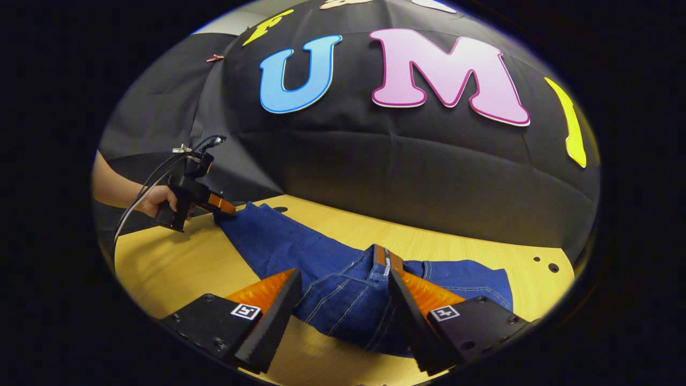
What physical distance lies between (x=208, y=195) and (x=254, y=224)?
13.6cm

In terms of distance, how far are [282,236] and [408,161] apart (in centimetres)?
31.5

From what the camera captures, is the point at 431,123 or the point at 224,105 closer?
the point at 431,123

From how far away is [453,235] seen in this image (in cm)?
35.7

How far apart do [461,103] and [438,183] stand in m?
0.200

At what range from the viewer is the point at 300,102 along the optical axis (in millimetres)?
383

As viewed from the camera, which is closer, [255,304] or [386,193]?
[255,304]

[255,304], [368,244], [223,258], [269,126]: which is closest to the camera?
[255,304]

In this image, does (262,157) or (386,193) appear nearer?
(386,193)

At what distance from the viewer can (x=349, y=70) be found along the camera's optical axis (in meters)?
0.303

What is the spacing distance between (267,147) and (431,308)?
2.008 ft

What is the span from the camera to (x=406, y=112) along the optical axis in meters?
0.292

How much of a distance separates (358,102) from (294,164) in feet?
0.934

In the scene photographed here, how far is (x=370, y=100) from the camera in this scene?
314 millimetres

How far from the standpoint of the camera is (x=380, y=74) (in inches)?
10.96

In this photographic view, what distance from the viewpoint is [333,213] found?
47.8 centimetres

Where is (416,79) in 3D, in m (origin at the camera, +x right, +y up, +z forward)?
(0.147, 0.273, 0.250)

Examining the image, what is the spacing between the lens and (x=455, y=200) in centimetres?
32.0

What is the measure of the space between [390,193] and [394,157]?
0.099 meters

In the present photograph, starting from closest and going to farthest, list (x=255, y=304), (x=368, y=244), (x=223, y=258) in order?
(x=255, y=304) < (x=223, y=258) < (x=368, y=244)

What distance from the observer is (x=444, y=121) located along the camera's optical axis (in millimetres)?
263

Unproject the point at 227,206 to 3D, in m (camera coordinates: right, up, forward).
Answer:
(-0.289, -0.027, 0.357)

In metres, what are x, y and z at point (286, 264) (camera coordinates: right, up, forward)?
(-0.093, -0.124, 0.252)
